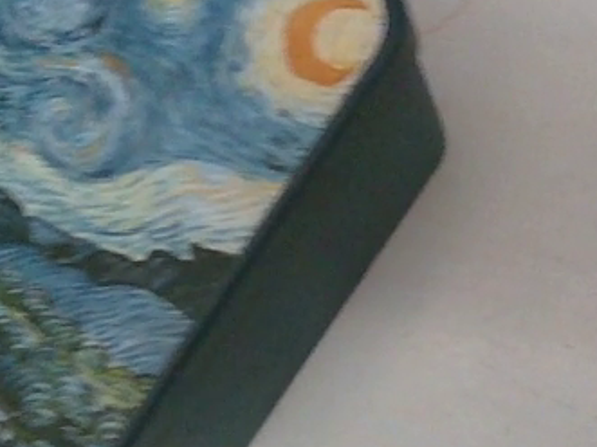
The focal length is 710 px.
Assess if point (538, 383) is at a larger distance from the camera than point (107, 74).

Yes

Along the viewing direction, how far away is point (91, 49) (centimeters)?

16.4

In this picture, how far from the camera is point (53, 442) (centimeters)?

14.5

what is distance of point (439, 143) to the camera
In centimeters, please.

19.8

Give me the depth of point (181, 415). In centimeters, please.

15.1

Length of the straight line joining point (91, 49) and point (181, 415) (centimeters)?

8.2

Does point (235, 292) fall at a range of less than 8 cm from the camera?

No

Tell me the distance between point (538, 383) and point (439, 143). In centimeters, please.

7.2

